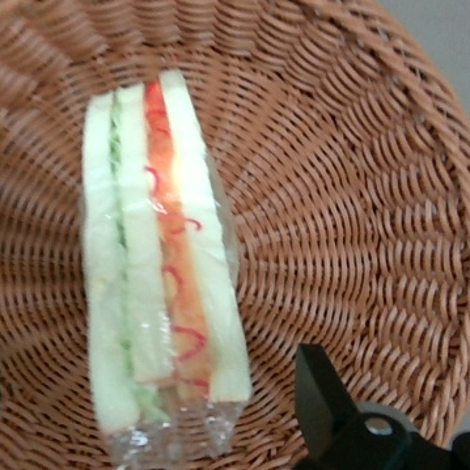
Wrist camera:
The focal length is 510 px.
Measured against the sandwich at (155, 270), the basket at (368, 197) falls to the right in the image.
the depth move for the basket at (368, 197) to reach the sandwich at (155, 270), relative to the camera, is closer
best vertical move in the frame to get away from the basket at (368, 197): down
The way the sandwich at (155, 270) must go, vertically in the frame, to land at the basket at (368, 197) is up.
